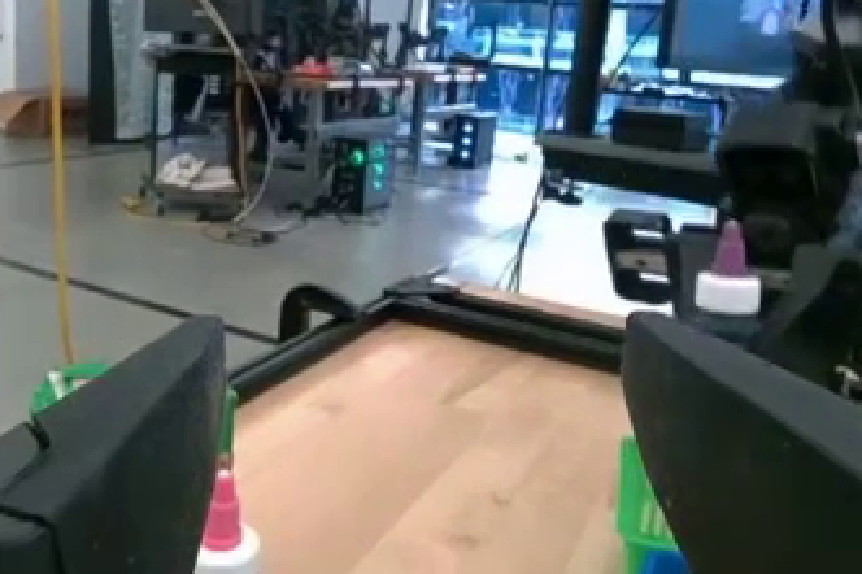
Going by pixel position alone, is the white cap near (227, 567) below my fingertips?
Yes.

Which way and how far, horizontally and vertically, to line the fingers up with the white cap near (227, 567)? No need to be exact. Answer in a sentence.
To point right at the white cap near (227, 567), I need to shift 5 cm left and 16 cm down.

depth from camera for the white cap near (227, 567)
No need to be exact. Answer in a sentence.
The distance from the camera to the white cap near (227, 567) is 28 cm.

